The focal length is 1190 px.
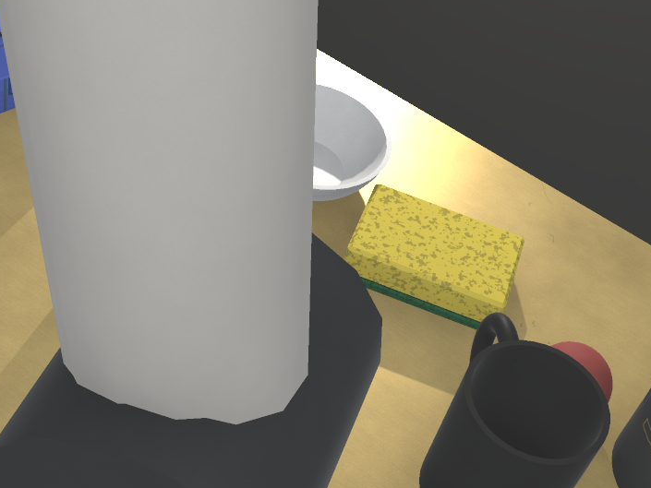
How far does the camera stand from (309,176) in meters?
0.341

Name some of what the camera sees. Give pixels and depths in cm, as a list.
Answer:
- sponge [433, 256]: 64.9 cm
- mug [526, 418]: 58.3 cm

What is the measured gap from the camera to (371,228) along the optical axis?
0.655 meters

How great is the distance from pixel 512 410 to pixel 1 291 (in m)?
0.266

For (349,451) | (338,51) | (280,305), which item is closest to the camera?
(280,305)

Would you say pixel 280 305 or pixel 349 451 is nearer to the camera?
pixel 280 305

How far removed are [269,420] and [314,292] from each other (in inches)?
2.24

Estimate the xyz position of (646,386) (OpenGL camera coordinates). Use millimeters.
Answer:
(176, -78, -651)

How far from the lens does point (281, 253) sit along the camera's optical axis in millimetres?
340

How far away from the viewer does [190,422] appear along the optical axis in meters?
0.368

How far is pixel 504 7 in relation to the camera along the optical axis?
1.114 m

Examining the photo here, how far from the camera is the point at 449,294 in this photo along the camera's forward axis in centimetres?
64.1

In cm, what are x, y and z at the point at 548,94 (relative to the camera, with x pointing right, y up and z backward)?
(21.3, 14.3, -113.9)

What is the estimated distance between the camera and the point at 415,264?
64.3cm

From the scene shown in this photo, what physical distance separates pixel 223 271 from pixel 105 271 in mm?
33

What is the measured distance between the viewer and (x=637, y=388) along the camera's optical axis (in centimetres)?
64.8

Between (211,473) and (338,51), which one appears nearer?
(211,473)

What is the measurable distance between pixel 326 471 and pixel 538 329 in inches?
10.83
